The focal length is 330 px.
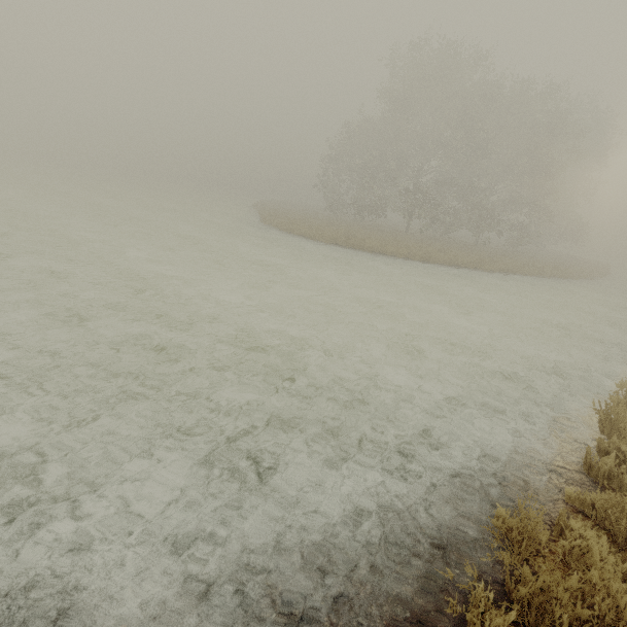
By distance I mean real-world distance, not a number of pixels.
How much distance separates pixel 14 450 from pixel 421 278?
16.0 m

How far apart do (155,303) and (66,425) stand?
4.69 m

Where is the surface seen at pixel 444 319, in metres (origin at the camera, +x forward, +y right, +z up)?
(11.30, 4.48, -0.21)

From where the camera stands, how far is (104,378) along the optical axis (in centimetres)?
536

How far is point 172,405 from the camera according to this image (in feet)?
16.4

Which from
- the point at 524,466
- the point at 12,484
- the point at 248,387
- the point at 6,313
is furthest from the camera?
the point at 6,313

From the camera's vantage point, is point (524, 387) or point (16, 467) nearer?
point (16, 467)

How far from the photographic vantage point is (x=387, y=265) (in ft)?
60.3

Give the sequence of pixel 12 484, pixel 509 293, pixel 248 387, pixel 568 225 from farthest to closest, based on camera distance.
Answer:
pixel 568 225
pixel 509 293
pixel 248 387
pixel 12 484

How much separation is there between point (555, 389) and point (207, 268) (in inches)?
438

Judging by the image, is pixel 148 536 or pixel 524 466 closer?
pixel 148 536

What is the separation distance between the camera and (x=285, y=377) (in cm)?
627

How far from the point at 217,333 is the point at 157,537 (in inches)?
190

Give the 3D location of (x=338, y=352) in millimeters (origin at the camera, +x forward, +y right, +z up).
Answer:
(7634, 573, -901)

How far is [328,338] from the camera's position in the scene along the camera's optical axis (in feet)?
27.4

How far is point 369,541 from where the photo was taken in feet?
10.9

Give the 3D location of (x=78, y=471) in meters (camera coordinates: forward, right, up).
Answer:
(3.68, -2.61, -1.75)

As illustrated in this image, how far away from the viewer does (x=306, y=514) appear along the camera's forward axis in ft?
11.6

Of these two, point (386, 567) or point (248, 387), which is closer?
point (386, 567)

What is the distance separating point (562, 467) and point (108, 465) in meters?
5.99

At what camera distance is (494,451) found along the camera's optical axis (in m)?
4.93

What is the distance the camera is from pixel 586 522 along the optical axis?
356 cm
